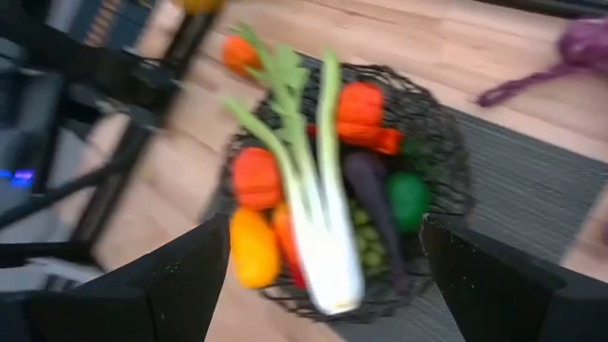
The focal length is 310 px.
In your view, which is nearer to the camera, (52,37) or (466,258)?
(466,258)

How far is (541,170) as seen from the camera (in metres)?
0.377

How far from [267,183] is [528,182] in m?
0.322

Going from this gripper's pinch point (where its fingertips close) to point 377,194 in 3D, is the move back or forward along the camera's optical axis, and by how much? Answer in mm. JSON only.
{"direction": "forward", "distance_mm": 237}

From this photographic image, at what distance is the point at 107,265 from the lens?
0.642m

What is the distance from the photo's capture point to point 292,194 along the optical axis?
0.357 metres

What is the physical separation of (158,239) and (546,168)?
0.637 m

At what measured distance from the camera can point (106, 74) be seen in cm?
53.0

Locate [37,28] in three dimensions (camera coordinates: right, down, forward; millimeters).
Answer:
(-378, -207, 438)

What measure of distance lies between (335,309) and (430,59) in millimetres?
376

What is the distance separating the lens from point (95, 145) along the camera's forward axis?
71.6 centimetres

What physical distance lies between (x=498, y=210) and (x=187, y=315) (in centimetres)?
41.6

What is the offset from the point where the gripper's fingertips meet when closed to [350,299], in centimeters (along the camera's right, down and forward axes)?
(3.7, 10.7, 19.7)

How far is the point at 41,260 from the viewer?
0.575 meters

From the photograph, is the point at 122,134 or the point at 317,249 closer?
the point at 317,249

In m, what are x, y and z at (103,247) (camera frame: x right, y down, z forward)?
(-0.427, 0.159, 0.656)

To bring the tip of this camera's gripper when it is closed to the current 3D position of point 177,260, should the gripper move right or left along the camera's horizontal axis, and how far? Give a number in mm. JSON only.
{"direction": "left", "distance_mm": 39}

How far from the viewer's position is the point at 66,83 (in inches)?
29.71

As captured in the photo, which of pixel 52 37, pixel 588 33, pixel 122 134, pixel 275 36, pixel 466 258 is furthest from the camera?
pixel 122 134

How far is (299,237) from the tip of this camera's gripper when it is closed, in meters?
0.235

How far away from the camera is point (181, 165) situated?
0.608m

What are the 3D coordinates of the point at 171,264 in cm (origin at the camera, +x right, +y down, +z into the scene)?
(-2.9, 2.0, 6.8)

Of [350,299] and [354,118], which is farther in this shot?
[354,118]

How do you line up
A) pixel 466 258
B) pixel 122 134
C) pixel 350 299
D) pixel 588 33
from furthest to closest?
pixel 122 134 → pixel 588 33 → pixel 350 299 → pixel 466 258

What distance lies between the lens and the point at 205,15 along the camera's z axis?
2.114 ft

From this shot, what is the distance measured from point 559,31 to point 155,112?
68.6 centimetres

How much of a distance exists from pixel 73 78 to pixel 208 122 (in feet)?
0.728
